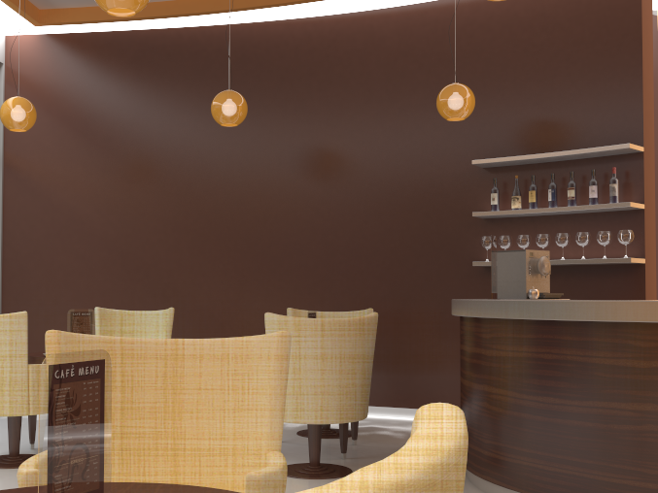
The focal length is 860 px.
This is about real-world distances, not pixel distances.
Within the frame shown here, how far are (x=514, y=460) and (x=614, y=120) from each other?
347cm

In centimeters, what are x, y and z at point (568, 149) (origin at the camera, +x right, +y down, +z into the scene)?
(196, -79, 726)

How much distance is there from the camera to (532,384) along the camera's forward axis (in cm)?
452

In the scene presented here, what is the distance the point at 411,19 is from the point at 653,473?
510cm

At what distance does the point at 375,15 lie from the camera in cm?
815

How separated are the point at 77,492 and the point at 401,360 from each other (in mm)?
6442

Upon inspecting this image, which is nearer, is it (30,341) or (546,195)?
(546,195)

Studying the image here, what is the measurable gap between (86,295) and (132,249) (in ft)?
2.16

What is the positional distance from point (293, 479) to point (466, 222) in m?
3.31

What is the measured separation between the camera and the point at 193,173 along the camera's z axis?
848 cm

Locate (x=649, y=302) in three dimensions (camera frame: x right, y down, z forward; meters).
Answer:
(1.47, 0.26, 4.07)

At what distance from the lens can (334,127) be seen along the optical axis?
821 centimetres

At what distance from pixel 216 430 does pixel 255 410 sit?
0.16 meters

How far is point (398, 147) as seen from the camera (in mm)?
8001

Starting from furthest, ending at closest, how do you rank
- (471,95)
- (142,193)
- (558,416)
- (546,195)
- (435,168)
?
(142,193), (435,168), (546,195), (471,95), (558,416)

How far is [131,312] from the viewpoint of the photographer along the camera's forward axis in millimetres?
7467

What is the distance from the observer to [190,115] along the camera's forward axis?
852 cm

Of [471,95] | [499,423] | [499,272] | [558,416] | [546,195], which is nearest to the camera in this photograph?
[558,416]

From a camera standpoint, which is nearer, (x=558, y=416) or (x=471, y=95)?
(x=558, y=416)

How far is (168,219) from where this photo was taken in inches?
334

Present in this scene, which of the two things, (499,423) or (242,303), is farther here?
(242,303)

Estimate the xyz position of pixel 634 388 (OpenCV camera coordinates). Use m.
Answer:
(1.43, 0.67, 4.13)

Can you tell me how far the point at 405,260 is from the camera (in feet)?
26.0
